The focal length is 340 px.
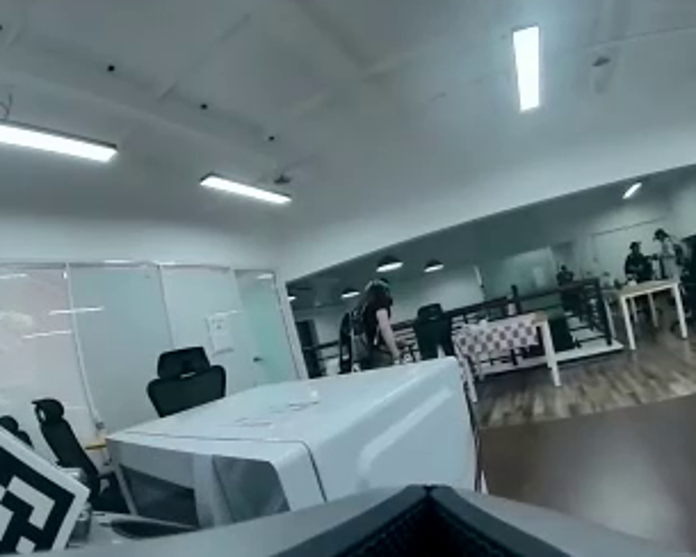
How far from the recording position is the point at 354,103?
156.85 inches

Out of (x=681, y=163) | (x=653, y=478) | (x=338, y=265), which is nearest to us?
(x=653, y=478)

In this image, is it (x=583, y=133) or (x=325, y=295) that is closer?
(x=583, y=133)

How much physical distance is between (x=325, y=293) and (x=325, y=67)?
3578 mm

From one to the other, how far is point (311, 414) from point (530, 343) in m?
3.284

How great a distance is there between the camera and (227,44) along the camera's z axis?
2.839 m

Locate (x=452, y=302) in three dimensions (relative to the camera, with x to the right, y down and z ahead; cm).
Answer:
(178.5, 39.4, 572.4)

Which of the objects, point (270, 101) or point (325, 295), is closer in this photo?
point (270, 101)

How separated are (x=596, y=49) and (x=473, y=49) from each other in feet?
4.482

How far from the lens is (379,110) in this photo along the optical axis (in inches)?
164.47

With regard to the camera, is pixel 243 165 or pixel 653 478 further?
pixel 243 165

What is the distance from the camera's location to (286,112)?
3.956m

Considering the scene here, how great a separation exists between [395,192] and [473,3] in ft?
8.761

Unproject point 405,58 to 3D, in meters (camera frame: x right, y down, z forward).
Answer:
(0.493, -2.308, 3.328)

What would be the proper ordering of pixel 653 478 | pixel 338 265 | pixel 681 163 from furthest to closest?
1. pixel 338 265
2. pixel 681 163
3. pixel 653 478

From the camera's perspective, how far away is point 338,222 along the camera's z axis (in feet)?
17.517

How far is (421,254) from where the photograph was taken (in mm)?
5943

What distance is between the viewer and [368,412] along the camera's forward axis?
26.6 centimetres

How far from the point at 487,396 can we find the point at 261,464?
3.729m

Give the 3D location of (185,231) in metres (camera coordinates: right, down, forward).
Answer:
(-2.097, -0.619, 4.492)

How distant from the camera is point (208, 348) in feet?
13.867

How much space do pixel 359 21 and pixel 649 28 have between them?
9.604 ft

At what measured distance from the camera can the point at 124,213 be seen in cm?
380.6
